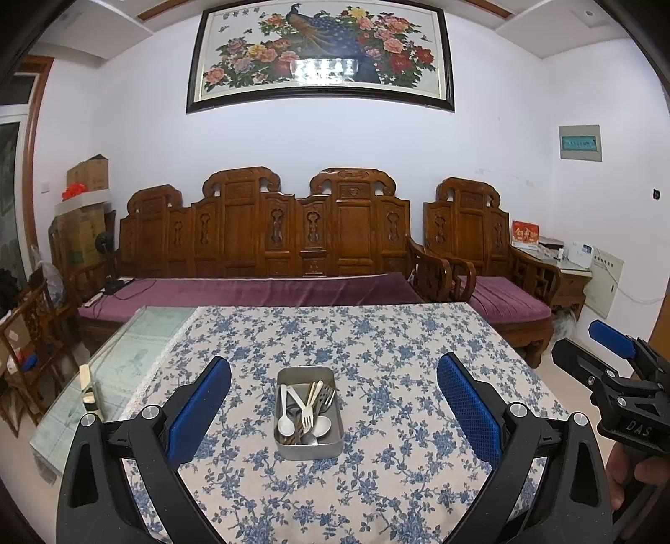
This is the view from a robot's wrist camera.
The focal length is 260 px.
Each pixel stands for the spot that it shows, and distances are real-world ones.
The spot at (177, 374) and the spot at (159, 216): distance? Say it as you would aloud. five feet
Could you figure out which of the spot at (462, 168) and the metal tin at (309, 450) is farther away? the spot at (462, 168)
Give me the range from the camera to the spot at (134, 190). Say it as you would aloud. five feet
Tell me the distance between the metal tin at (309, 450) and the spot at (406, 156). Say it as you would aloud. five feet
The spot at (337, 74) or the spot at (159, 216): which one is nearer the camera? the spot at (337, 74)
